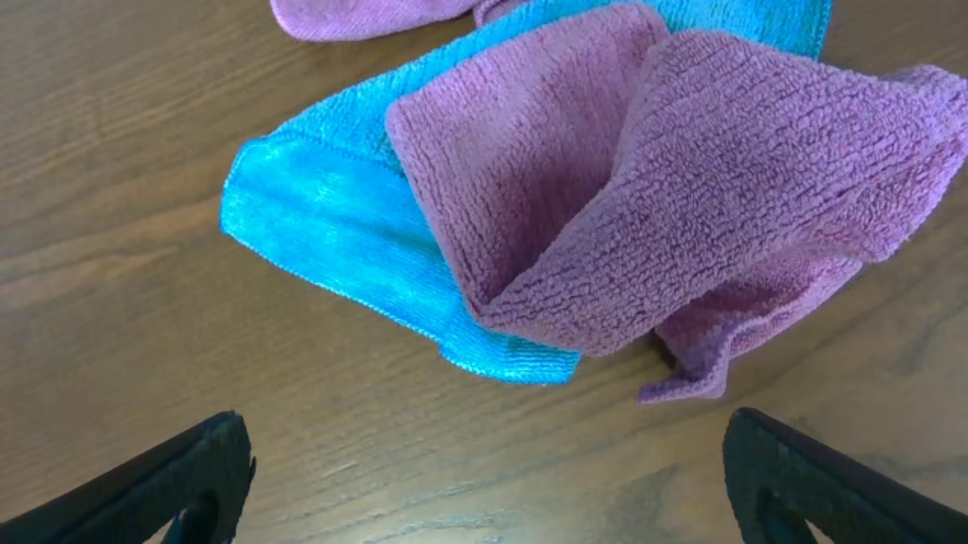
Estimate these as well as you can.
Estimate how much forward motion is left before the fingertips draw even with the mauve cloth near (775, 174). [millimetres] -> 63 mm
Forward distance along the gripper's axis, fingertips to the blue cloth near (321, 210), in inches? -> 6.2 in
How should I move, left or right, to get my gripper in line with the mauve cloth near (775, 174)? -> right
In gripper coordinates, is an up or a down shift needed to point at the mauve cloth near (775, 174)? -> up
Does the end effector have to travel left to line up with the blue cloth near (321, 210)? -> yes
